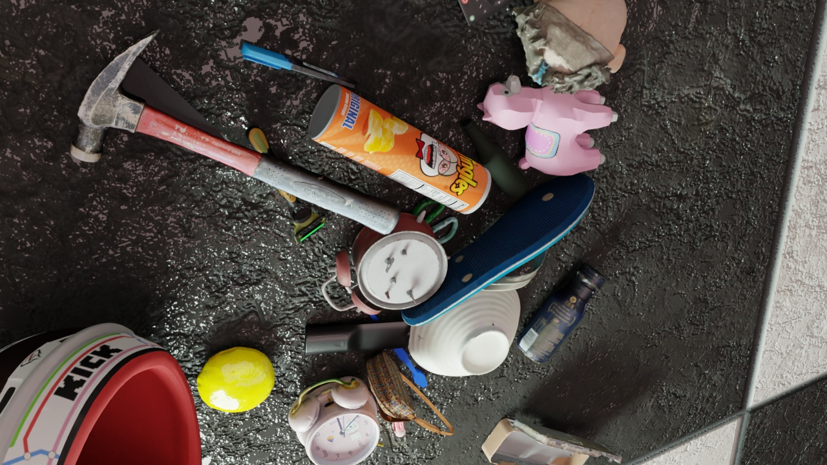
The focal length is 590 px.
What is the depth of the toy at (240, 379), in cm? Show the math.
Opposite edges: (196, 379), (274, 379)
Real span across the line of sight: about 9.7 cm
Span in the image = 274 - 196 = 78 px
Depth = focal length * real span / span in the image = 590 * 9.7 / 78 = 73.4 cm
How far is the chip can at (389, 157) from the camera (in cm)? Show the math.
Opposite edges: (315, 106), (488, 193)
Real span across the line of sight: about 21.6 cm
Span in the image = sqrt((488 - 315)^2 + (193 - 106)^2) = 194 px
Depth = focal length * real span / span in the image = 590 * 21.6 / 194 = 65.7 cm
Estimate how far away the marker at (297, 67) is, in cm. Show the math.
Opposite edges: (240, 48), (354, 88)
Real span across the line of sight: about 12.3 cm
Span in the image = sqrt((354 - 240)^2 + (88 - 48)^2) = 121 px
Depth = focal length * real span / span in the image = 590 * 12.3 / 121 = 60.0 cm
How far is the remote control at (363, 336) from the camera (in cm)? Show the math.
Opposite edges: (304, 340), (408, 333)
Real span across the line of sight: about 13.7 cm
Span in the image = sqrt((408 - 304)^2 + (340 - 333)^2) = 104 px
Depth = focal length * real span / span in the image = 590 * 13.7 / 104 = 77.7 cm
